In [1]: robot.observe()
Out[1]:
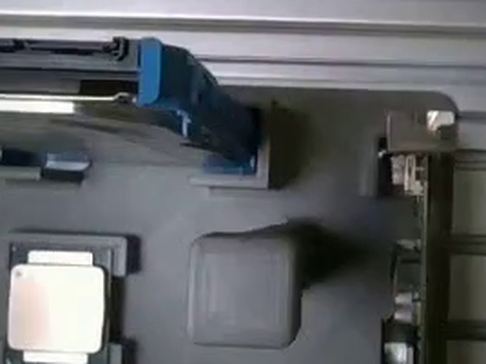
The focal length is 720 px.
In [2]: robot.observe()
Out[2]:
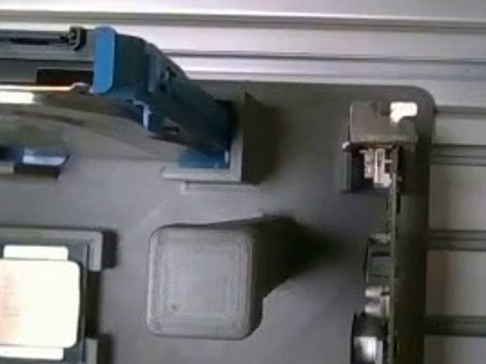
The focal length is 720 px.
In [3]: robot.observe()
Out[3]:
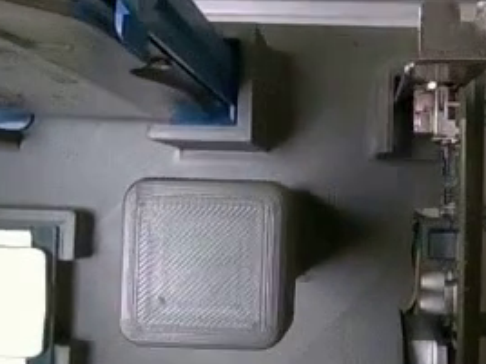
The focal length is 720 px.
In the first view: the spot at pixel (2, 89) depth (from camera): 0.19 m
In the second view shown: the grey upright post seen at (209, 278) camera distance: 0.19 m
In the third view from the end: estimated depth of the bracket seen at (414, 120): 0.20 m
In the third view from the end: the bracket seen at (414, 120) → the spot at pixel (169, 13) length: 0.18 m
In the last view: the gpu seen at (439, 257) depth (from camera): 0.18 m
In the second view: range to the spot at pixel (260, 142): 0.32 m
